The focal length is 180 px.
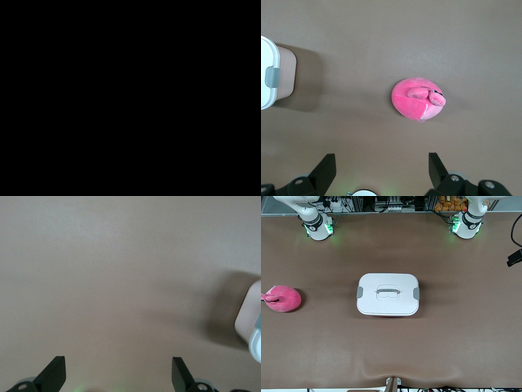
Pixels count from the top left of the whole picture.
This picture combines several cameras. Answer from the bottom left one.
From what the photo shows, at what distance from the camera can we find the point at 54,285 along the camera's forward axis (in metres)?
0.581

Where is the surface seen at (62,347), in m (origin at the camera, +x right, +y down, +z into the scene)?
(-0.237, 0.187, 0.627)

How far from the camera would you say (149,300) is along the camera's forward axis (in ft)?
1.886

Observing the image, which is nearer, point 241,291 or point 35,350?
point 241,291

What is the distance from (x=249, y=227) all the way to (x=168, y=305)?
0.318m

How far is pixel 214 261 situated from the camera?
53.8 centimetres

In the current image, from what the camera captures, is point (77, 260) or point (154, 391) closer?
point (77, 260)

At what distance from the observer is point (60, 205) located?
528 mm

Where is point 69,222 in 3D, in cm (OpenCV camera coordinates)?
(-17.8, -21.1, 53.6)

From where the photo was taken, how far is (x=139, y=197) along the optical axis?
511 mm

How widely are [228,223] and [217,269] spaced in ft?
0.430

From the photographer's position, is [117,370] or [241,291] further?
[117,370]

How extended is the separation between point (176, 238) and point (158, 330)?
11.48 inches

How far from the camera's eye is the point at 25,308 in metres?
0.605

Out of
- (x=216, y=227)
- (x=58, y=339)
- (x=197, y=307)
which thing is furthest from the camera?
(x=58, y=339)

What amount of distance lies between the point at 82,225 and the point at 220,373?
0.661 meters

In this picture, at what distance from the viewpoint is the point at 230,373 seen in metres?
0.612

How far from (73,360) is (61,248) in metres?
0.382

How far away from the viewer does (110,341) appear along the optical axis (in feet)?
2.008

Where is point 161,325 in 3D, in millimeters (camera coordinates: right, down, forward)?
(101, 103, 590)

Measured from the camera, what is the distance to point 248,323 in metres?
0.519

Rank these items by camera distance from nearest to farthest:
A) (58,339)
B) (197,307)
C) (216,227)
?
(216,227) < (197,307) < (58,339)

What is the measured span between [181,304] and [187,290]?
46mm
